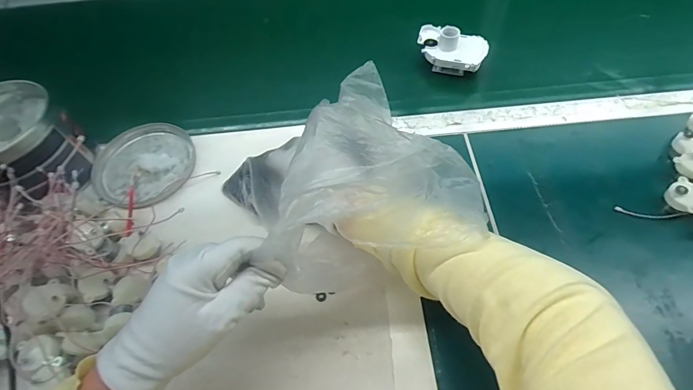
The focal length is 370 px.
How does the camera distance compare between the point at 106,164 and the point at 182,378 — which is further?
the point at 106,164

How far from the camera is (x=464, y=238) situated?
28.1 cm

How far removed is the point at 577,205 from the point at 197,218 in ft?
1.429

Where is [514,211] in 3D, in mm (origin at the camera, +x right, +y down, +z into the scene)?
(192, 19, 428)

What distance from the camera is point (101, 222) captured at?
0.420 metres

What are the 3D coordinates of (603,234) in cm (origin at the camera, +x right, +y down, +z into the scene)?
(27.8, 4.2, 40.3)

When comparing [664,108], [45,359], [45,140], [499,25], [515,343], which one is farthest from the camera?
[499,25]

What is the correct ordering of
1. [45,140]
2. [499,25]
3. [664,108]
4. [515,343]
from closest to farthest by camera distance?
[515,343], [45,140], [664,108], [499,25]

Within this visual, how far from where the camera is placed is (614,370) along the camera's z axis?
19.7 centimetres

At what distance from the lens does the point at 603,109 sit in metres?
0.500

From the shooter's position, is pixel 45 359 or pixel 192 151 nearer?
pixel 45 359

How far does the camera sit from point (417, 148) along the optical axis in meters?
0.309

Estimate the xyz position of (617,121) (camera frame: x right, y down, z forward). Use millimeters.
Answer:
(356, -97, 491)

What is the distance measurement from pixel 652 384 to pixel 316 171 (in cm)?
24.0

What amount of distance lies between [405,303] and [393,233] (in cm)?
11.6

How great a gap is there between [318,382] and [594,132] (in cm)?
45.3

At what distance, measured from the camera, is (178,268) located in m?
0.256

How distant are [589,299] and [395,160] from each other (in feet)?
0.529

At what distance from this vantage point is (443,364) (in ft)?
1.149

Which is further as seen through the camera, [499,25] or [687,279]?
[499,25]

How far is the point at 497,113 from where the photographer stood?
50.9 centimetres

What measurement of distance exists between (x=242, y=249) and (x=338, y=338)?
156 millimetres

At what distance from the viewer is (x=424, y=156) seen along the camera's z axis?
0.311m
